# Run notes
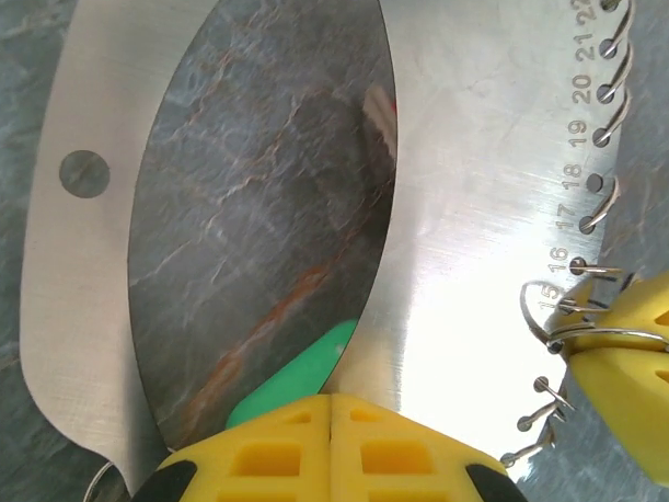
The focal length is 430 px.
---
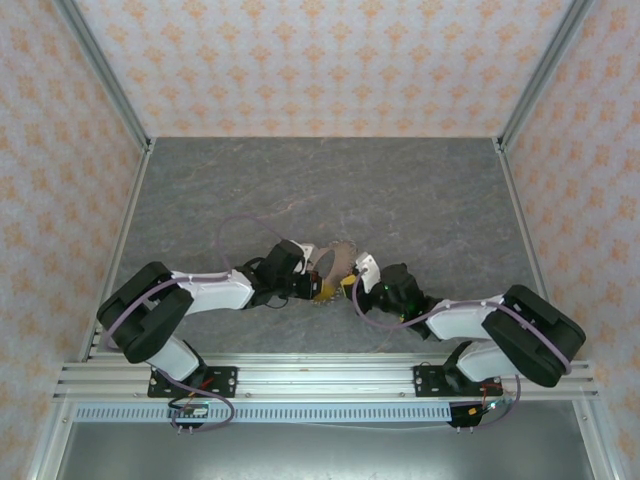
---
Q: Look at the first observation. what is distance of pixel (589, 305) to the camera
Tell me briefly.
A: Measured from the camera, pixel (589, 305) is 3.9 in away.
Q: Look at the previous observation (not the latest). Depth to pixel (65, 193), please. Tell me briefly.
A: The camera's distance to pixel (65, 193) comes out to 3.6 in.
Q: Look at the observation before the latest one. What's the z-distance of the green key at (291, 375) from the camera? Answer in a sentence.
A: Seen from the camera, the green key at (291, 375) lies at a depth of 4.3 in.
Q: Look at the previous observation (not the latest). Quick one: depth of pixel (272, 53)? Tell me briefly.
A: Looking through the camera, pixel (272, 53) is about 4.7 in away.
